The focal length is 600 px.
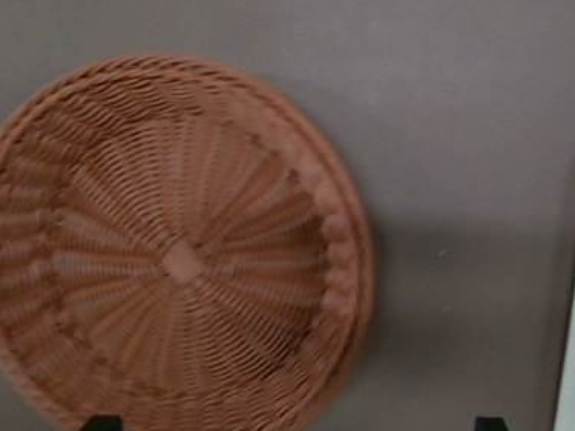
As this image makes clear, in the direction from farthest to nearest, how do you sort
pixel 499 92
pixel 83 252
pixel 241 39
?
pixel 83 252 → pixel 241 39 → pixel 499 92

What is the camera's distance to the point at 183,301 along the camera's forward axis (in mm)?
465

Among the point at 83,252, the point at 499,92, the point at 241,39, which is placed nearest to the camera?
the point at 499,92

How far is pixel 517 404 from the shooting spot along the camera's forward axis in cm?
44.3

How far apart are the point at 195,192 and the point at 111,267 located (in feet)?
0.306

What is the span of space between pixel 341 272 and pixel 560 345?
0.591 ft

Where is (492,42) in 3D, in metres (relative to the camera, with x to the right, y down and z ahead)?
(0.145, -0.122, 0.410)

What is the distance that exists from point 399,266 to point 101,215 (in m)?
0.231

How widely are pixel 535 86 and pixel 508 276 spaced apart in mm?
140

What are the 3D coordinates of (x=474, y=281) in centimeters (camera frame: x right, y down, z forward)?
(14.1, 5.0, 43.6)

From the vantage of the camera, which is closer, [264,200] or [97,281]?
[264,200]

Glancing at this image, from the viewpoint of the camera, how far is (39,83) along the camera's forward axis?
47.9 cm

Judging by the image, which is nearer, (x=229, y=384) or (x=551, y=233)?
(x=551, y=233)

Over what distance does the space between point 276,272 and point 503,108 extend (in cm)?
20.4

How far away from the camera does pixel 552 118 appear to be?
409 millimetres

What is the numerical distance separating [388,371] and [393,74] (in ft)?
0.744

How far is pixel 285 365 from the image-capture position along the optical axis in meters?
0.455

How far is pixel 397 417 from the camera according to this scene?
18.20 inches

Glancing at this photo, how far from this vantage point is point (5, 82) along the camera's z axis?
0.484 m

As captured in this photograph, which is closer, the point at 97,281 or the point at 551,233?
the point at 551,233

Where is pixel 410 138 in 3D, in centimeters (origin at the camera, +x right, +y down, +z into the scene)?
(9.0, -5.6, 43.0)

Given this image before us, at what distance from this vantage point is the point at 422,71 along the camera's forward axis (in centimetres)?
42.2

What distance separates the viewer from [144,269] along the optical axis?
0.471 m
